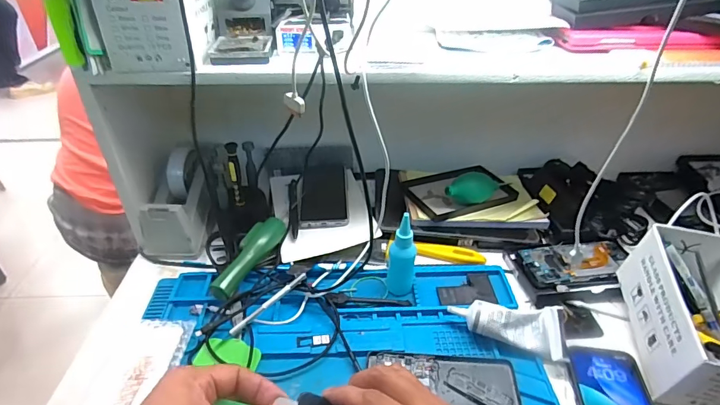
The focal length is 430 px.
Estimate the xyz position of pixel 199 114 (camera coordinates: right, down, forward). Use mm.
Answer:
(-262, -144, 697)

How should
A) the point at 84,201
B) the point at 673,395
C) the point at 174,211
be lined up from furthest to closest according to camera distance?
the point at 84,201 > the point at 174,211 > the point at 673,395

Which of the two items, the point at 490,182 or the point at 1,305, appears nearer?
the point at 490,182

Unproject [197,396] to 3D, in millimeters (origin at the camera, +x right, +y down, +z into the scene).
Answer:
(-118, 141, 311)

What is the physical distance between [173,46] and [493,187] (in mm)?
495

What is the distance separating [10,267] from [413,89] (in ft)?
6.020

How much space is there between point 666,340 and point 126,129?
0.698m

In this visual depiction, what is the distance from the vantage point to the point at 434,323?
1.762ft

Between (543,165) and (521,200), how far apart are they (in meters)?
0.106

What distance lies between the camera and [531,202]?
2.264 ft

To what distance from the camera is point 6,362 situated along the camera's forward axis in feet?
4.506

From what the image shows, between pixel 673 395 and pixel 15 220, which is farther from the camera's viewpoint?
pixel 15 220

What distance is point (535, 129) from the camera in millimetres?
737

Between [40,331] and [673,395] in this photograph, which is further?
[40,331]

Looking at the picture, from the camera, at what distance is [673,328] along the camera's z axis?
1.446 ft

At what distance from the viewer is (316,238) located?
2.086 feet

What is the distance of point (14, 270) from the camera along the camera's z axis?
1.701 m

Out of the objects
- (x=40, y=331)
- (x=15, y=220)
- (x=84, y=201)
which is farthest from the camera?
(x=15, y=220)

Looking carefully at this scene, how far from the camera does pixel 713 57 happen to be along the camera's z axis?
0.509 metres

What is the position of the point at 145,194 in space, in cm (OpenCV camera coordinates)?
(-31.3, -1.2, 62.7)

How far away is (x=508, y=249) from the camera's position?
0.637 metres

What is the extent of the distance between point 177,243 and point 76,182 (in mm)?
477

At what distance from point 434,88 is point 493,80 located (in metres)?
0.251
